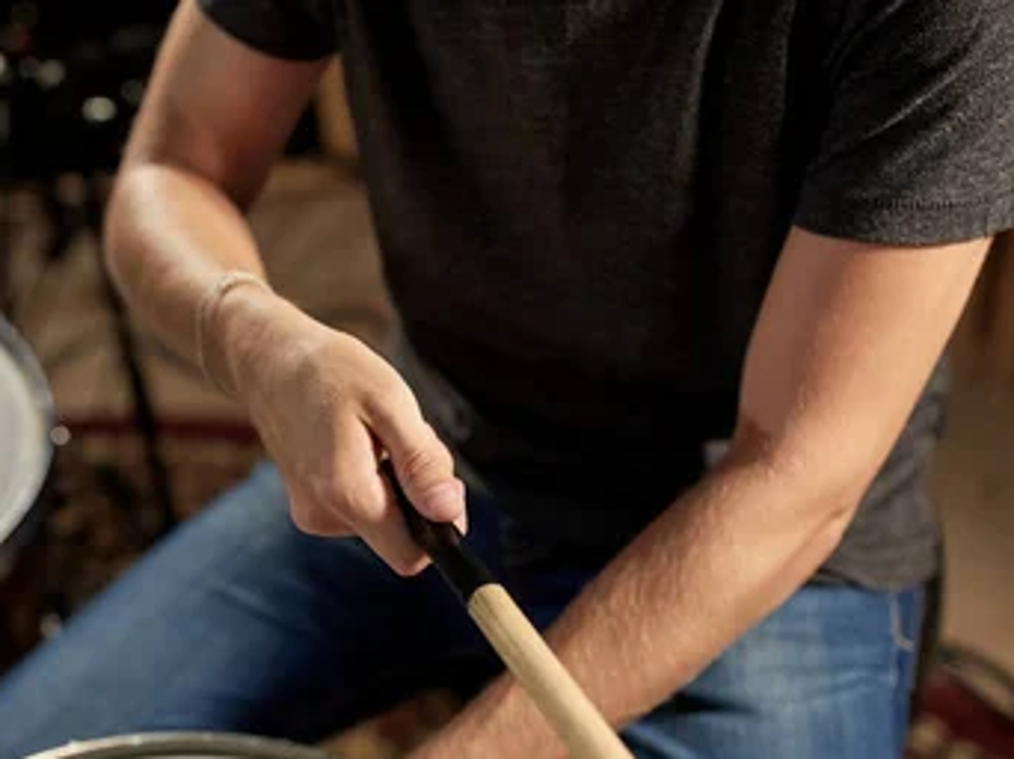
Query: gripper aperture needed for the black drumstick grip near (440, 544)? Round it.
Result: about 2 centimeters
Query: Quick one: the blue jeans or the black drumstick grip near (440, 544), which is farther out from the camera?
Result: the blue jeans
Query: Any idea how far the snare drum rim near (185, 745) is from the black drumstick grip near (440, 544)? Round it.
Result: about 23 centimeters
